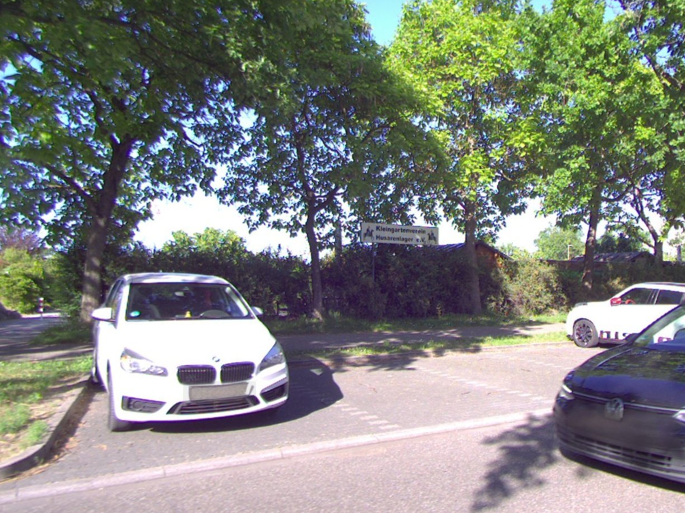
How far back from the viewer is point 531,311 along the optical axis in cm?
1938

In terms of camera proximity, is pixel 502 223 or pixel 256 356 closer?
pixel 256 356

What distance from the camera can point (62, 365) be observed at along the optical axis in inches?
335

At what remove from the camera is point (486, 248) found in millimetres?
22522

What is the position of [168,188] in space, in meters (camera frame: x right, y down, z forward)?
(-5.13, -1.95, 16.88)

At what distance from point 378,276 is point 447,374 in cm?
854

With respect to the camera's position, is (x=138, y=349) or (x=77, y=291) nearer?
(x=138, y=349)

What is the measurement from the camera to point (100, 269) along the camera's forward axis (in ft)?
44.6

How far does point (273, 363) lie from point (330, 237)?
1245 centimetres

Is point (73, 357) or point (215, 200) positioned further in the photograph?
point (215, 200)

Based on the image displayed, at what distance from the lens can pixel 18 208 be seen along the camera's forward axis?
648 inches

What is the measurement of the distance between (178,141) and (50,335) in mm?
6854

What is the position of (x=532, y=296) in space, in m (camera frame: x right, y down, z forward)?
(7.04, 1.44, 19.99)

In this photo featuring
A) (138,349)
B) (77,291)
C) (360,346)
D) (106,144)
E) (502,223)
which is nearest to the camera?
(138,349)

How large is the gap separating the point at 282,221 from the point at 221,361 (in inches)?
527

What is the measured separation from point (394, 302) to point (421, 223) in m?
2.81

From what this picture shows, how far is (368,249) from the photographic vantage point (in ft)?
57.2

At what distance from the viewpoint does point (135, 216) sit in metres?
17.0

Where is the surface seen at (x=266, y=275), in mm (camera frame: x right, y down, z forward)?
(-2068, 520, 15522)

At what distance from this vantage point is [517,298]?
2119 centimetres

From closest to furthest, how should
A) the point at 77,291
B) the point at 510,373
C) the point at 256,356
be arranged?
the point at 256,356 → the point at 510,373 → the point at 77,291

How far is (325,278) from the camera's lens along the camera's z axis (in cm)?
1706

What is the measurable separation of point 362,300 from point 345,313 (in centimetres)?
71
